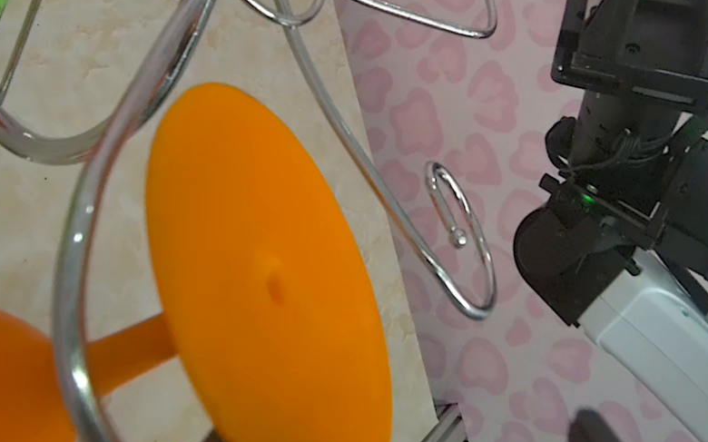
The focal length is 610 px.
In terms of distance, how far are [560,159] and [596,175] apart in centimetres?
3.5

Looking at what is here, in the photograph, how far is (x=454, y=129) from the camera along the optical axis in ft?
2.643

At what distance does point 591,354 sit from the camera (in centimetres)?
76.1

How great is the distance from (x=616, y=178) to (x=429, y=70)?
0.468 metres

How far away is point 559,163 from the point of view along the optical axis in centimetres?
41.1

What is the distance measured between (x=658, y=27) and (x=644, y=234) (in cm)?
12.7

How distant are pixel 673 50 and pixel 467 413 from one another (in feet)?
2.143

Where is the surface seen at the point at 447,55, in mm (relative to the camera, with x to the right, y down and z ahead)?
(127, -210, 791)

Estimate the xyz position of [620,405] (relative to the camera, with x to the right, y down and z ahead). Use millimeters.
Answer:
(322, 200, 755)

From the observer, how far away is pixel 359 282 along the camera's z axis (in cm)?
15.4

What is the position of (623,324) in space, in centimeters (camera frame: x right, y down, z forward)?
(17.1, 5.9, 38.8)

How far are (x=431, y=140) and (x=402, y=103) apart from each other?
0.212 feet

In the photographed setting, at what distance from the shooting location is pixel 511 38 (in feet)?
2.435

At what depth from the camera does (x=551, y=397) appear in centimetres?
79.7

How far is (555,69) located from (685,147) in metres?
0.106

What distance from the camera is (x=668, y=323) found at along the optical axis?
1.235ft

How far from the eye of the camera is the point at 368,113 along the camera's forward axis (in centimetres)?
86.7

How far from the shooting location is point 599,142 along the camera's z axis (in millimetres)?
362
